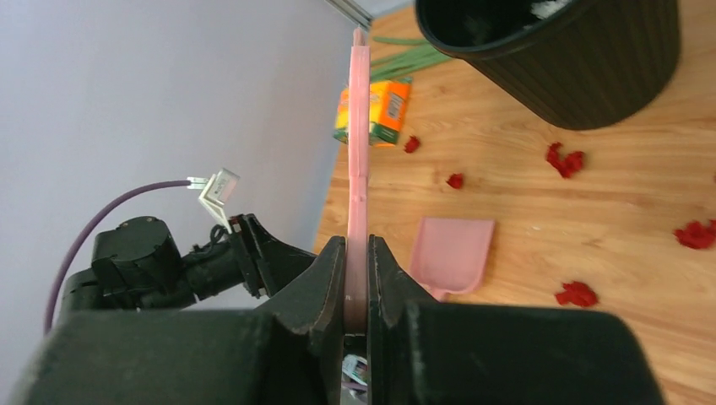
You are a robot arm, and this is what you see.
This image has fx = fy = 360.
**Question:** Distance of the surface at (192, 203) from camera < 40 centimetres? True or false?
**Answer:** False.

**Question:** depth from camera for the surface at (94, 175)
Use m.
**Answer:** Close to 0.656 metres.

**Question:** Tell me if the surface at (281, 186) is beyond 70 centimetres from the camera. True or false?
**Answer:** True.

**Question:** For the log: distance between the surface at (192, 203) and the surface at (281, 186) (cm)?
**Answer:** That's roughly 21.4 centimetres.

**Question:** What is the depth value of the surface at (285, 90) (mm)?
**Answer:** Looks like 882 millimetres.

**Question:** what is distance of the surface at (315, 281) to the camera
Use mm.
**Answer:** The camera is 95 millimetres from the surface at (315, 281).

